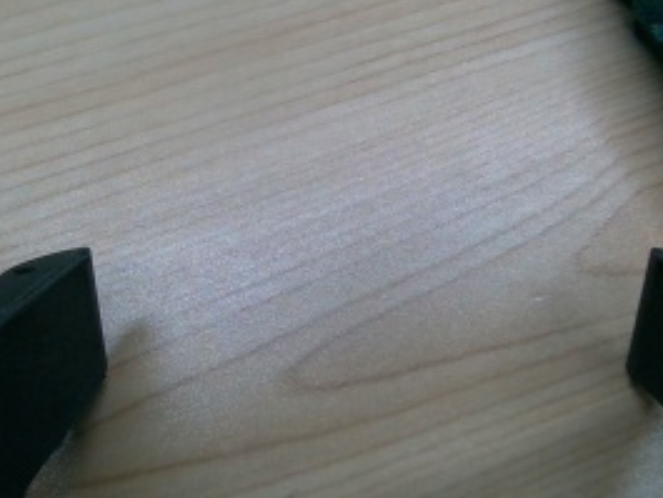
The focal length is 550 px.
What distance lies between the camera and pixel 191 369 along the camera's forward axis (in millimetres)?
95

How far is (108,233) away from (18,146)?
31mm

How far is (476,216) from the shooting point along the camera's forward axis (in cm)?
11.0

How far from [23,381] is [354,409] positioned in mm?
52

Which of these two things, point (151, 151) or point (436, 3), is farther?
point (436, 3)

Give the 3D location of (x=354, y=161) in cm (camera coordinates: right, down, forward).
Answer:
(0.5, -1.9, 11.5)

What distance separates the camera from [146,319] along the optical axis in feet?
0.33

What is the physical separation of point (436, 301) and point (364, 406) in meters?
0.02

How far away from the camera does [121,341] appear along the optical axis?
0.318 ft

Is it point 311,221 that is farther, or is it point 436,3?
point 436,3

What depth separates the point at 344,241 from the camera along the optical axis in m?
0.11

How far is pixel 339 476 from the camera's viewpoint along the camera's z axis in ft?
0.29

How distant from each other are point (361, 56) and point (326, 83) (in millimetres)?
12

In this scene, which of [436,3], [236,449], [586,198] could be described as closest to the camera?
[236,449]

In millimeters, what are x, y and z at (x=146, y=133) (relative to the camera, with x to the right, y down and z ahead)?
(-40, -25, 117)

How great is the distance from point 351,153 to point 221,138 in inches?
1.12

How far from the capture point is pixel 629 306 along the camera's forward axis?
103 mm

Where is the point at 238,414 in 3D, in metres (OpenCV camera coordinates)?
(-0.016, 0.028, 0.092)

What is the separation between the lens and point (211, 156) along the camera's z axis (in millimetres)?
115

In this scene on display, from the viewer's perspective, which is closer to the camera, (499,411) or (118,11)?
(499,411)

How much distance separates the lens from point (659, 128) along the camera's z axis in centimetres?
12.2

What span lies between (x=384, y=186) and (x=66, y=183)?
0.217 feet

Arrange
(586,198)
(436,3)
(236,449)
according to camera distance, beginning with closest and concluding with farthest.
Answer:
(236,449) < (586,198) < (436,3)
